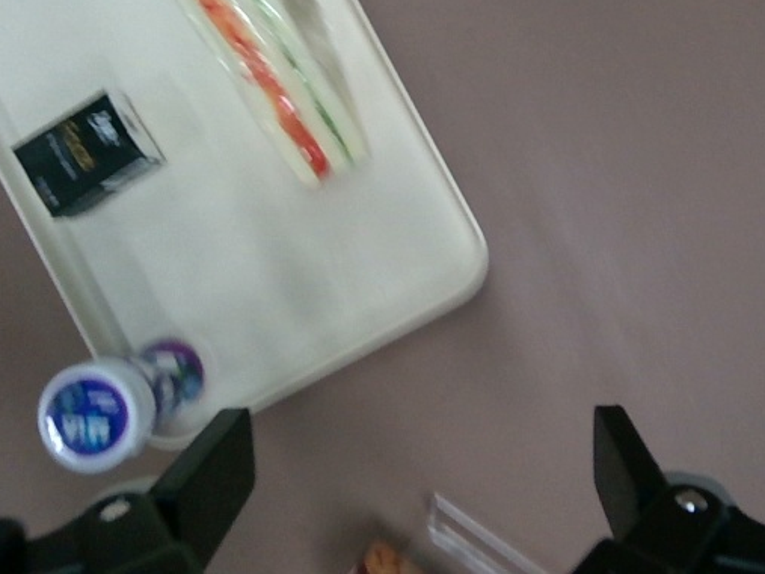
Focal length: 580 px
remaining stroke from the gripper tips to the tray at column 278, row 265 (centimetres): 23.3
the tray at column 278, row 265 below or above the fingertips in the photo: above
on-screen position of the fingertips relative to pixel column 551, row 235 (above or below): below
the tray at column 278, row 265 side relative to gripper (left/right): left
